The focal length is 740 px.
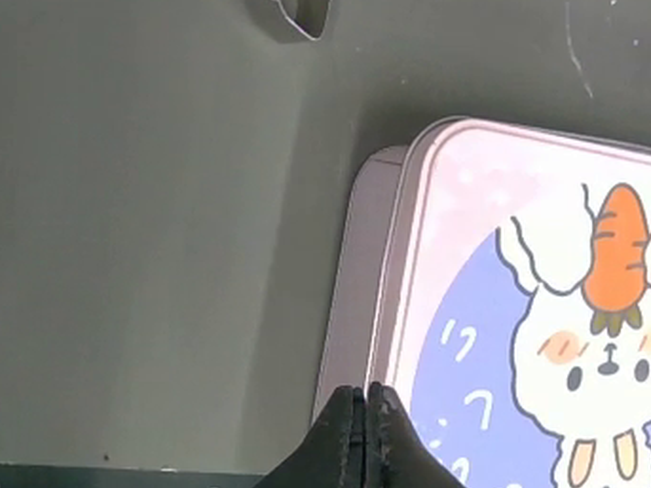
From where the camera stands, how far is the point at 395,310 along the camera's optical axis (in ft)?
0.803

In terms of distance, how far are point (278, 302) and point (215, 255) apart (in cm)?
3.2

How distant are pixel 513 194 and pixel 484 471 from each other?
0.101m

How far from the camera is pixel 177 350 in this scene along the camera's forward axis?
28.7 centimetres

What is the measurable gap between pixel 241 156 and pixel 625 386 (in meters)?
0.172

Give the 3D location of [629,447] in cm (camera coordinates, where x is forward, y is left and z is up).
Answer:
(28.3, -12.1, -8.1)

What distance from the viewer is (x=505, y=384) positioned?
0.262 metres

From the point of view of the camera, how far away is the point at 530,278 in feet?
0.854

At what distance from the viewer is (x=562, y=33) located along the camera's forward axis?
12.37 inches

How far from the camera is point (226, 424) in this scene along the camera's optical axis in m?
0.298

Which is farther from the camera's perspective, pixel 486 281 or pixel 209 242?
pixel 209 242

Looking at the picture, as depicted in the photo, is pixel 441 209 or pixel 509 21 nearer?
pixel 441 209

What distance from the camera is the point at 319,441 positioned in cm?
11.0

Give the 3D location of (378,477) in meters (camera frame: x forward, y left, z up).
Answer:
(0.094, -0.007, -0.030)

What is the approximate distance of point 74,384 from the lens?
27.7 cm

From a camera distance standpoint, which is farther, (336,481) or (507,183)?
(507,183)

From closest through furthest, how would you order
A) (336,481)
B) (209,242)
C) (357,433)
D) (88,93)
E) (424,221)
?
(336,481)
(357,433)
(424,221)
(88,93)
(209,242)

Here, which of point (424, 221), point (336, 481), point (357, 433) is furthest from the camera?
point (424, 221)

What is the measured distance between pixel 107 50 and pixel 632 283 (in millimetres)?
207

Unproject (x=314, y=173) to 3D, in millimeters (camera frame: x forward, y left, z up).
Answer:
(292, 4, 27)

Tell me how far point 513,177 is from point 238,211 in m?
0.103

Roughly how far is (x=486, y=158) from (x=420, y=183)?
2.5cm

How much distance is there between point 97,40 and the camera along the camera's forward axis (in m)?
0.261
